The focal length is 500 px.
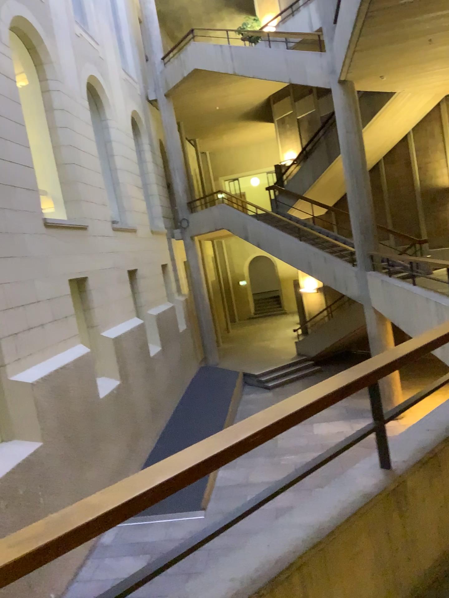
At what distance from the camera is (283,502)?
1.85 m

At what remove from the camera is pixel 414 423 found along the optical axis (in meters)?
2.39

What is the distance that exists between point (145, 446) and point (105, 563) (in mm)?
315

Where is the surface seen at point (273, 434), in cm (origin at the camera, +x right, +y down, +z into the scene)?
(16, 46, 160)

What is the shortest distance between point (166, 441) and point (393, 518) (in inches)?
41.0

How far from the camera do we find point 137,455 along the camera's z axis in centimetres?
142

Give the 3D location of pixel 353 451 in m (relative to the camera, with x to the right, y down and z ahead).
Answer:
(0.53, 0.65, 2.03)

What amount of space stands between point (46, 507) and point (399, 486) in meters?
1.40

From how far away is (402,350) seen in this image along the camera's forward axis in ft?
6.94

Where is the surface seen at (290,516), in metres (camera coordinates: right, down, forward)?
(0.24, 0.82, 1.81)

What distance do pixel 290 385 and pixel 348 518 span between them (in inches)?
20.1

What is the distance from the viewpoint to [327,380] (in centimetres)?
184

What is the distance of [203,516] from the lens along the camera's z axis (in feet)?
4.83

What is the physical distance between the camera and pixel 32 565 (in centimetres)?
108

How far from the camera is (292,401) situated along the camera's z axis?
1.70 m

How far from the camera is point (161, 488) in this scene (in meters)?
1.30
